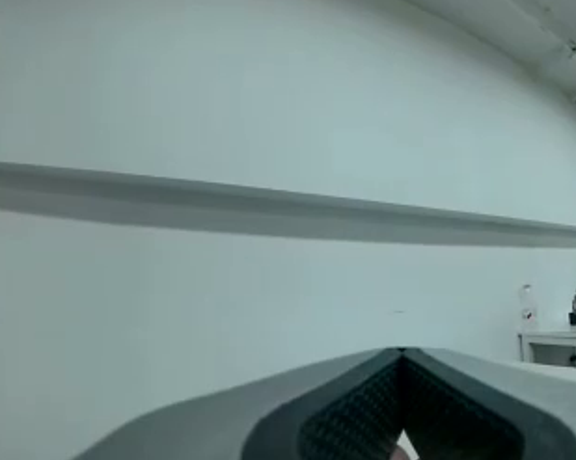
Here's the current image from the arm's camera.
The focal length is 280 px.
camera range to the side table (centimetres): 90
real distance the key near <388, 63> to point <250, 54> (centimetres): No key in this image
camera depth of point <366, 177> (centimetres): 113
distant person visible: 0
